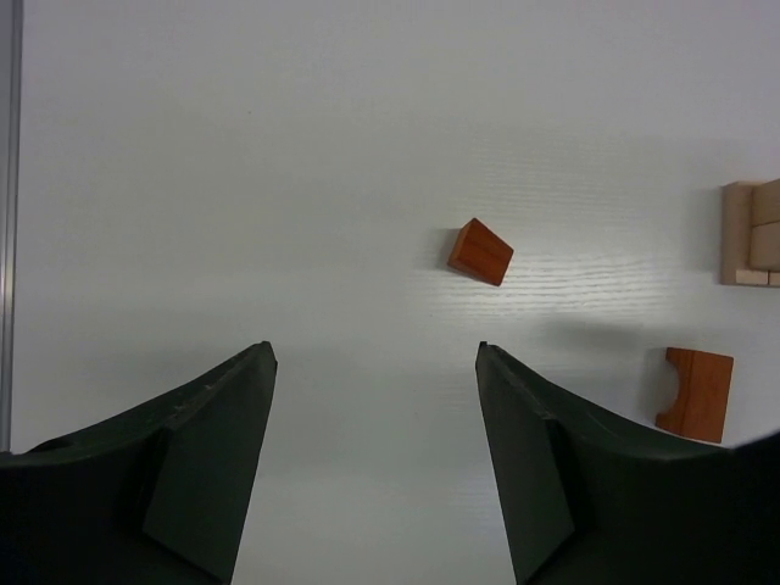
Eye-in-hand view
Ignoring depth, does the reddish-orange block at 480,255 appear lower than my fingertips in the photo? no
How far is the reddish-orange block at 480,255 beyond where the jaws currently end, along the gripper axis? 5.7 inches
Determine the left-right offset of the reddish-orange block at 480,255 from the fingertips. right: 2.6 inches
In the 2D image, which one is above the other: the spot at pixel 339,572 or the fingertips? the fingertips
